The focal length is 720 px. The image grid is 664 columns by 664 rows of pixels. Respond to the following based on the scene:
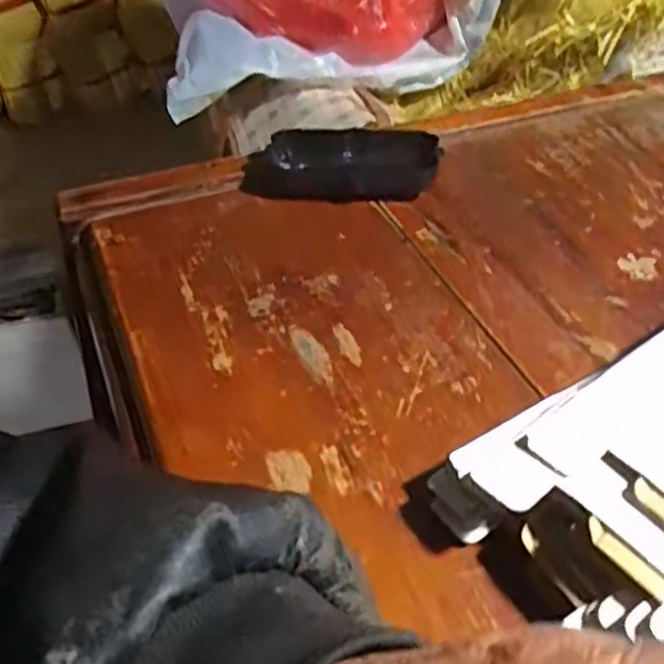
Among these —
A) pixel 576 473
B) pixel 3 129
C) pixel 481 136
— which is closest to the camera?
pixel 576 473

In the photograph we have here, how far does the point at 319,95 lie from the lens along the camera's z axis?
63.4 cm

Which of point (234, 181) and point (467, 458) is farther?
point (234, 181)

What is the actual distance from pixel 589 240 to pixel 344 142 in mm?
179

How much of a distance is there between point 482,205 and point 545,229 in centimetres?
4.7

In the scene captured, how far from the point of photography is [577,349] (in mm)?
381

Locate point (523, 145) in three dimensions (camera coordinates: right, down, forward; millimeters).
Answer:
(143, -139, 537)

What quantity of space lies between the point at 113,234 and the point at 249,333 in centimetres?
12.0

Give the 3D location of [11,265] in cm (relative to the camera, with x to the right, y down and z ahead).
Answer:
(-44.9, -9.2, 105.3)

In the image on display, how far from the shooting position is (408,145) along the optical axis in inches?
19.63

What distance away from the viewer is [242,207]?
1.563 feet

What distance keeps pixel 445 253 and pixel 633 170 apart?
17.4 centimetres

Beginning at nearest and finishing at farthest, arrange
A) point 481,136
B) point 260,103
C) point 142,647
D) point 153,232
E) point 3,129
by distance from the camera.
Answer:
point 142,647 < point 153,232 < point 481,136 < point 260,103 < point 3,129

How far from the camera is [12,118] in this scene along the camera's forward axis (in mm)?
1199

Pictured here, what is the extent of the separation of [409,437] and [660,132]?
1.200 feet

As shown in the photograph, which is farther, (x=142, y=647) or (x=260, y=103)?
(x=260, y=103)

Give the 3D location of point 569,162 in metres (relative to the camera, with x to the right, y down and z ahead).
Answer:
(0.174, -0.124, 0.525)

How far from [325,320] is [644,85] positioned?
1.277 feet

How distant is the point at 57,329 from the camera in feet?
3.908

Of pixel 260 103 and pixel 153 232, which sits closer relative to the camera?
pixel 153 232

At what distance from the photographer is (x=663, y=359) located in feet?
1.016

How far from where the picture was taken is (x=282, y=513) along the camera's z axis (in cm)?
20.3

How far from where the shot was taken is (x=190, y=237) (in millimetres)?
458
